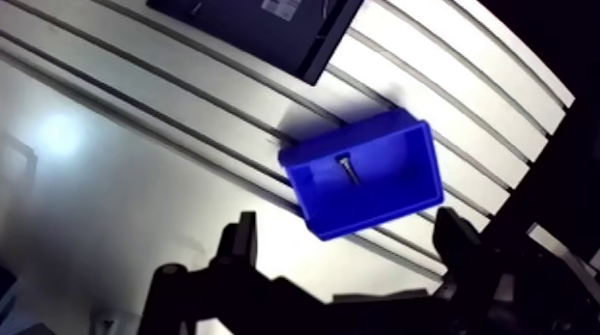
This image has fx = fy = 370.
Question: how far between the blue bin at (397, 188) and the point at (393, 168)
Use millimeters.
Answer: Approx. 29 mm.

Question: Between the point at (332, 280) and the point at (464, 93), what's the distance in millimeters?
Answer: Approx. 320 mm.

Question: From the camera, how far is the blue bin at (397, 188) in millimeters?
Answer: Approx. 448 mm.

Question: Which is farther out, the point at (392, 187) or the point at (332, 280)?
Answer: The point at (332, 280).

